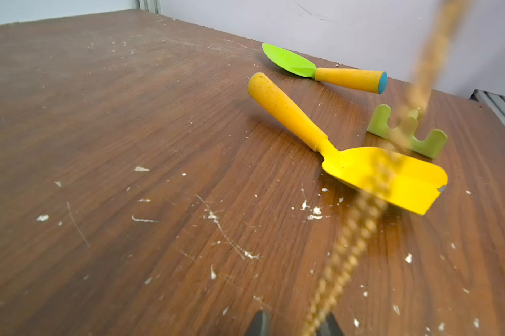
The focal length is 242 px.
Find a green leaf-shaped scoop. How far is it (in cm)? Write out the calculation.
Position in the image: (289, 61)
Opposite edges: (267, 55), (386, 85)
Size in the image = √((386 - 267)² + (85 - 55)²) = 123 px
Actual size ≈ 18.5 cm
Depth = focal length × actual size / size in the image = 242 × 18.5 / 123 = 36.4 cm
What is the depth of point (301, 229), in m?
0.163
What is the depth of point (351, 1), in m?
0.451
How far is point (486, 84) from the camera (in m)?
0.461
